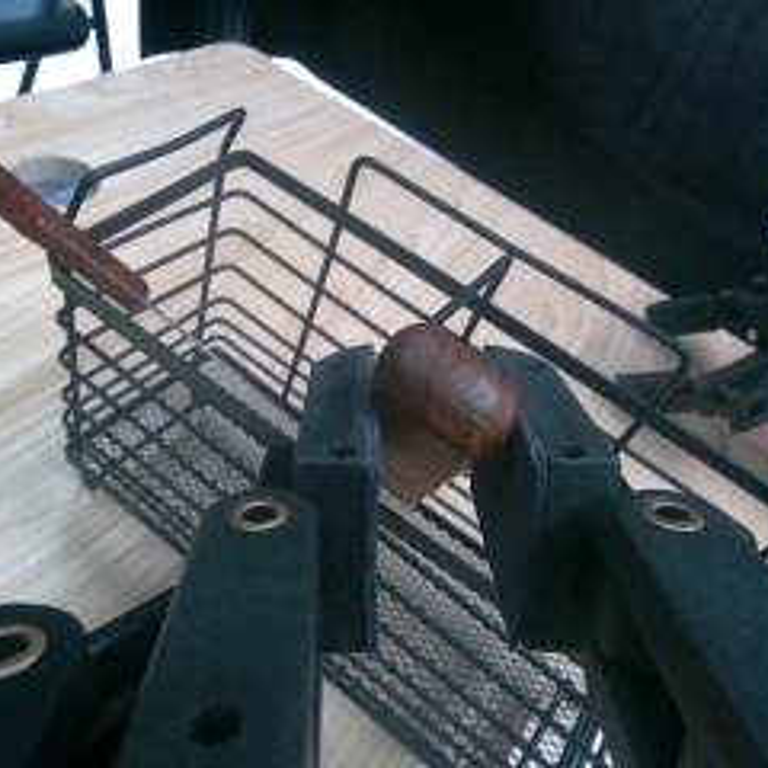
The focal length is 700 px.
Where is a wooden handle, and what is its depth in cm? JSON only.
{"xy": [449, 401], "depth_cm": 8.7}
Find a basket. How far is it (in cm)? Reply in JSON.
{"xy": [222, 344], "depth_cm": 34.3}
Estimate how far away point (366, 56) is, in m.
1.421
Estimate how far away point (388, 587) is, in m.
0.274
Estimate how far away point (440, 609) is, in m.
0.280
